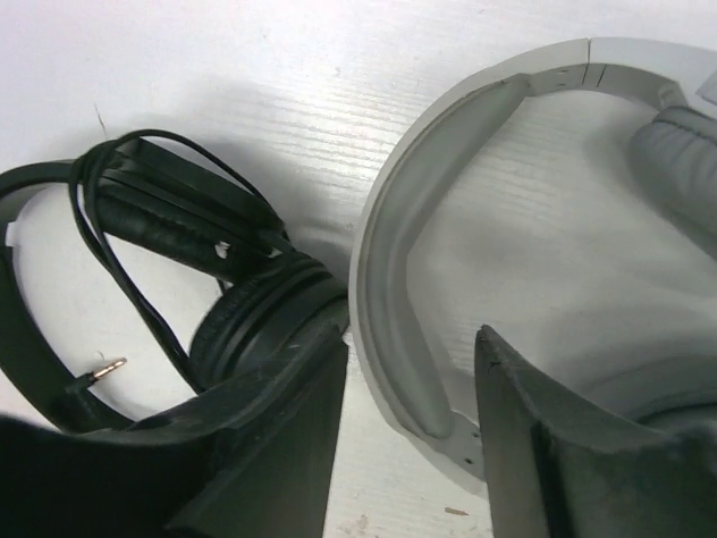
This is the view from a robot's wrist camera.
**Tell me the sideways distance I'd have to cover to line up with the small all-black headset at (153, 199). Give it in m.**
0.084m left

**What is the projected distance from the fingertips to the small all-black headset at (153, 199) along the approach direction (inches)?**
approx. 1.5in

